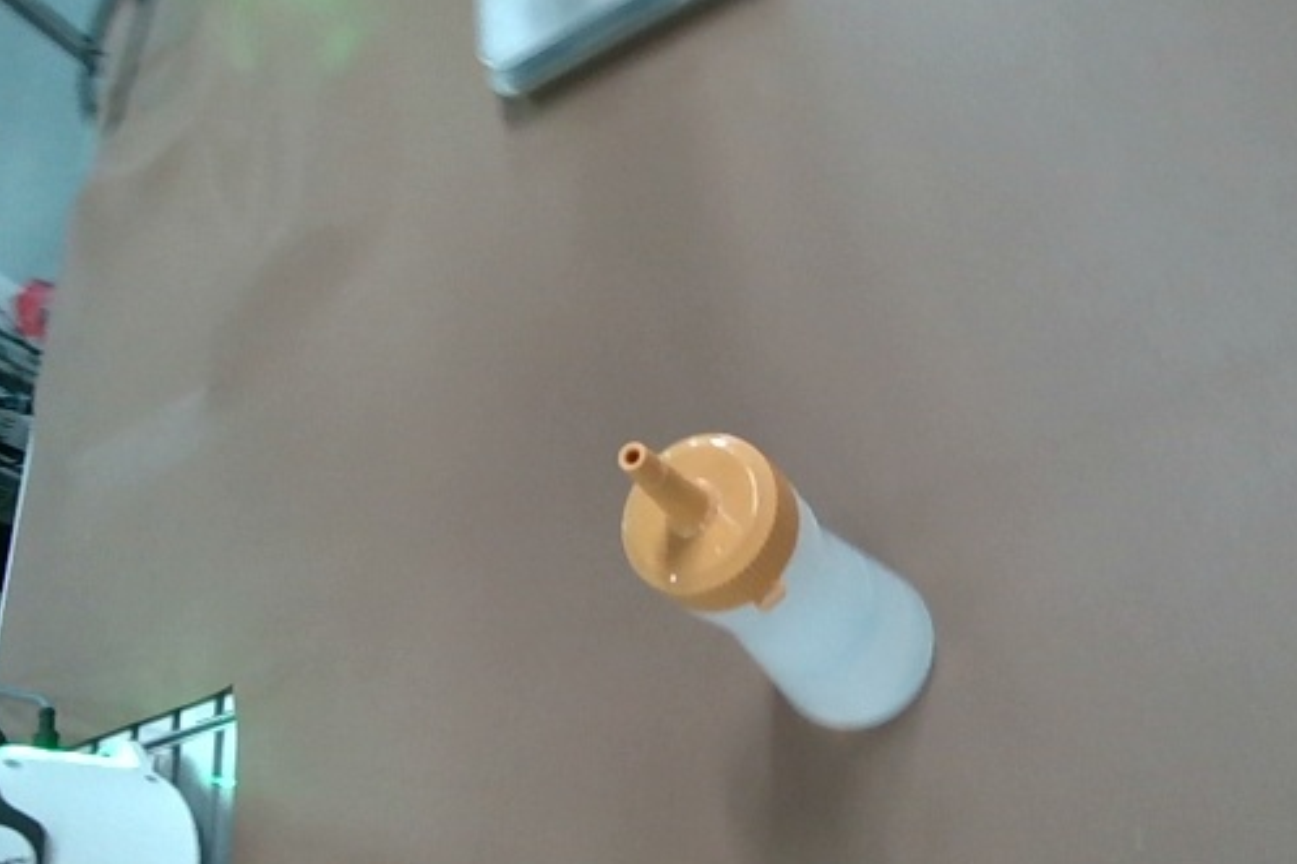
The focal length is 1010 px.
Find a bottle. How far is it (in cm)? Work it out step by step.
Location: (724, 536)
Edge pixels: (721, 627), (815, 522)
Apparent span = √((815 - 721)² + (627 - 522)²) = 141 px
Real span ≈ 4.5 cm
Distance from the camera = focal length × real span / apparent span = 1010 × 4.5 / 141 = 32.2 cm
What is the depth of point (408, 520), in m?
0.594
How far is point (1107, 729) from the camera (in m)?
0.376
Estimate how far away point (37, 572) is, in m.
0.769
